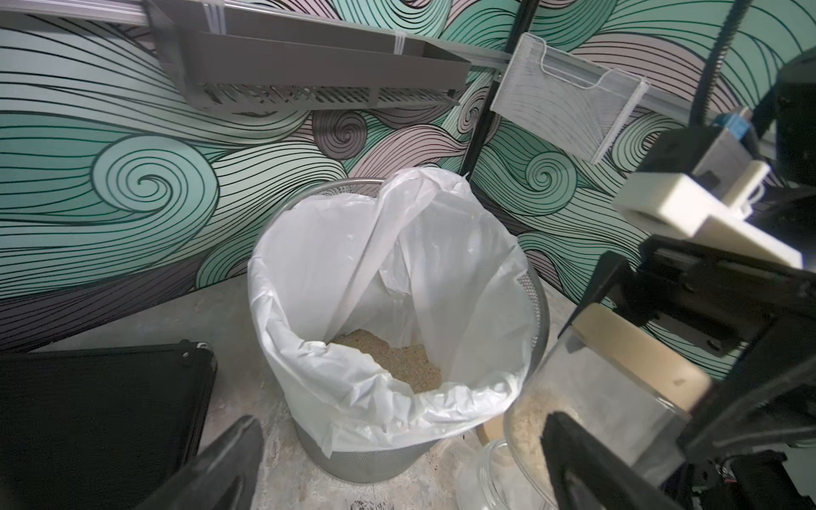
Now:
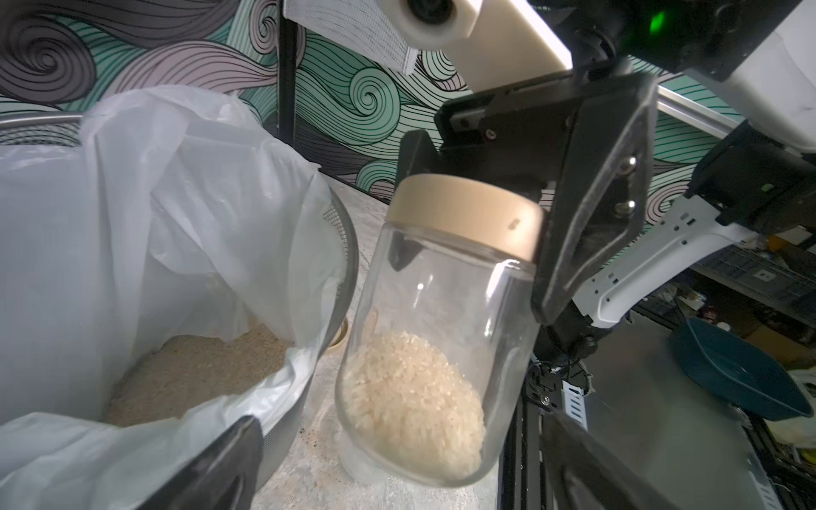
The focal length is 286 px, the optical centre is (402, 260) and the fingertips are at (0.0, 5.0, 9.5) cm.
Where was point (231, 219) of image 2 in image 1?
[435, 261]
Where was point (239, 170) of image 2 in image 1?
[455, 229]
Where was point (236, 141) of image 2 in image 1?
[462, 209]
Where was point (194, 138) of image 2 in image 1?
[436, 203]
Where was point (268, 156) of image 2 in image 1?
[480, 224]
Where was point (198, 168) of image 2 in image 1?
[429, 222]
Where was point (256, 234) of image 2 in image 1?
[447, 276]
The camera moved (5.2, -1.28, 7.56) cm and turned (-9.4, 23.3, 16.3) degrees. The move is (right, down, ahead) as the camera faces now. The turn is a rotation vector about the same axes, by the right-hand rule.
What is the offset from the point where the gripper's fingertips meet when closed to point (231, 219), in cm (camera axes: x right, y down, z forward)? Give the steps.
In image 1: (435, 261)
Lens distortion: small
Without the rotation = (435, 261) rotated by (9.4, -23.3, -16.3) degrees = (309, 220)
Disparity in x = 309 − 231 = 78 px
Pixels from centre = 309 − 402 = -93 px
Depth = (focal length × move right − pixels from centre × move ahead) / disparity = (286 × 5.2 − (-93) × 7.56) / 78 = (1487.2 − (-703.08)) / 78 = 2190.28 / 78 = 28.1 cm
Right of the camera ≈ -16.9 cm
Down from the camera ≈ -3.7 cm
Offset = (right, down, depth) − fingertips = (-16.9, -3.7, 28.1) − (0.0, 5.0, 9.5) = (-16.9, -8.7, 18.6) cm
Between the fingers? no
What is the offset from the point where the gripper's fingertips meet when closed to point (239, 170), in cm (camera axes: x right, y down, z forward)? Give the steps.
In image 1: (455, 229)
Lens distortion: small
Without the rotation = (455, 229) rotated by (9.4, -23.3, -16.3) degrees = (320, 182)
Disparity in x = 320 − 239 = 81 px
Pixels from centre = 320 − 402 = -82 px
Depth = (focal length × move right − pixels from centre × move ahead) / disparity = (286 × 5.2 − (-82) × 7.56) / 81 = (1487.2 − (-619.92)) / 81 = 2107.12 / 81 = 26.0 cm
Right of the camera ≈ -14.9 cm
Down from the camera ≈ -7.7 cm
Offset = (right, down, depth) − fingertips = (-14.9, -7.7, 26.0) − (0.0, 5.0, 9.5) = (-14.9, -12.7, 16.5) cm
Between the fingers? no
